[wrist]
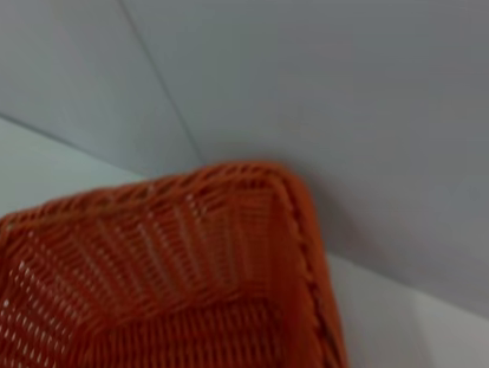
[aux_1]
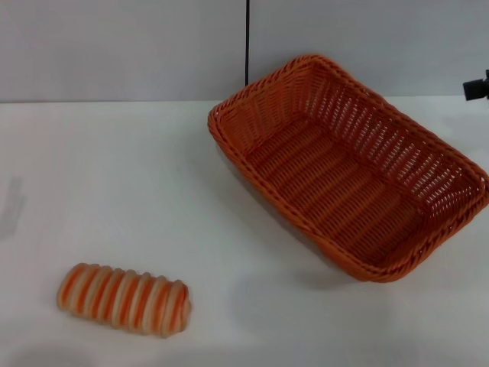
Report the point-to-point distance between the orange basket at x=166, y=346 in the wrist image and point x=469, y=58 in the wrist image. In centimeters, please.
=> 26.2
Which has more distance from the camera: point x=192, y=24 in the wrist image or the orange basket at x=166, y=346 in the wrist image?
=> orange basket at x=166, y=346 in the wrist image
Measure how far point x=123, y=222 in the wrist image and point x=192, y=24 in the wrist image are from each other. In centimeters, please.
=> 12.6
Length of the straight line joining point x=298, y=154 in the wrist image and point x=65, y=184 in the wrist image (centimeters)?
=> 26.3
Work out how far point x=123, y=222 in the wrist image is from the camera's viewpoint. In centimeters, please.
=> 40.2
